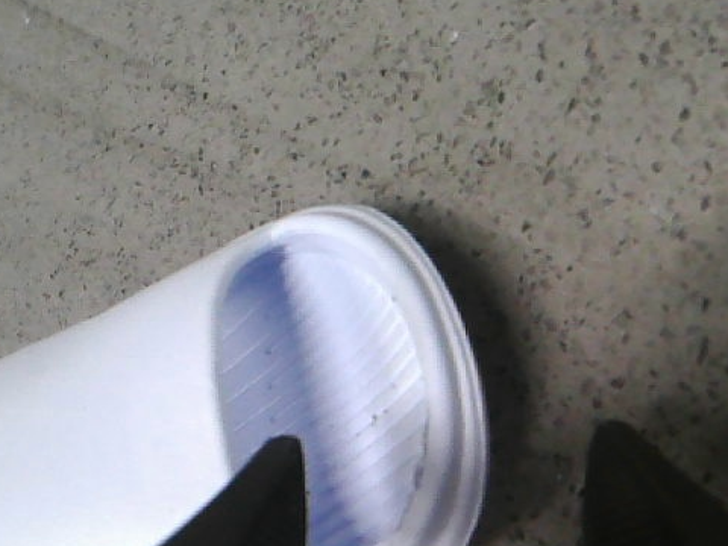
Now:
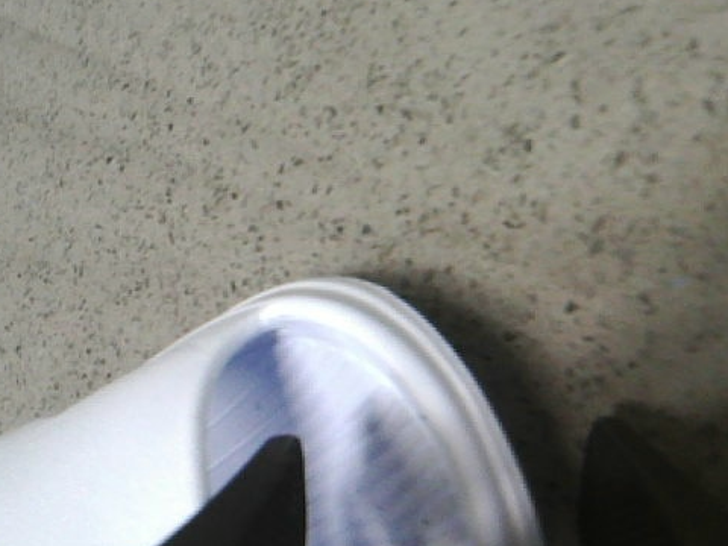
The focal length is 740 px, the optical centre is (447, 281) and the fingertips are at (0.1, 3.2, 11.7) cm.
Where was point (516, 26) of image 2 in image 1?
out of view
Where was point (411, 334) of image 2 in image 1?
[399, 246]
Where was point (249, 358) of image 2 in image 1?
[259, 276]
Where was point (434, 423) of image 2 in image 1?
[411, 317]
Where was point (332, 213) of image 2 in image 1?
[338, 161]
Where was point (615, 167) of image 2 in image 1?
[567, 111]
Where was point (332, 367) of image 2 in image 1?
[330, 274]
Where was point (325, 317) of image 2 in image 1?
[326, 230]
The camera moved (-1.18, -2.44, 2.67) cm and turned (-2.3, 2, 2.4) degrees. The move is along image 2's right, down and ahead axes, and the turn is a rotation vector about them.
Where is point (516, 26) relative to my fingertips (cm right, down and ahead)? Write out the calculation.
Match in image 1: out of view, so can't triangulate
Depth ≈ 15.7 cm
Right of the camera = (x - centre x) · depth / focal length = (516 - 447) · 15.7 / 740 = 1.5 cm
Down from the camera = (y - centre y) · depth / focal length = (26 - 281) · 15.7 / 740 = -5.4 cm
Offset = (right, down, depth) - fingertips = (1.5, -5.4, 15.7) - (0.1, 3.2, 11.7) = (1.4, -8.6, 4.0) cm
Between the fingers? no
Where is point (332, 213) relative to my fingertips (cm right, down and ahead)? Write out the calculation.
Match in image 1: (338, 161)
Lens distortion: small
With the camera's turn undone = (338, 161) rotated by (2.3, -2, -2.4) degrees = (305, 135)
Parallax in y = 135 - 213 = -78 px
Pixels from centre = 135 - 281 = -146 px
Depth = (focal length · move down - pixels from centre · move ahead) / parallax = (740 · (-2.44) - (-146) · 2.67) / (-78) = (-1805.6 - (-389.82)) / (-78) = -1415.78 / (-78) = 18.2 cm
Right of the camera = (x - centre x) · depth / focal length = (332 - 447) · 18.2 / 740 = -2.8 cm
Down from the camera = (y - centre y) · depth / focal length = (213 - 281) · 18.2 / 740 = -1.7 cm
Offset = (right, down, depth) - fingertips = (-2.8, -1.7, 18.2) - (0.1, 3.2, 11.7) = (-2.9, -4.9, 6.5) cm
Between the fingers? no
